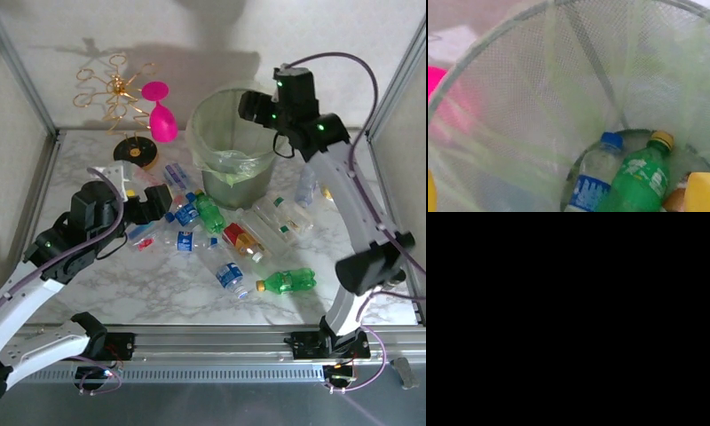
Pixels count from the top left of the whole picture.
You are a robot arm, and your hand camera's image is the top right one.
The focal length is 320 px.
Is the target, the green soda bottle located at (635,193), left or right of where the fingers are?

right

Along the approach axis only, how far from the fingertips to the green soda bottle located at (635,193)?

Close to 20.0 centimeters.

Is it an upward or downward move in the gripper's image to point at the green soda bottle located at (635,193)?

The gripper should go down.

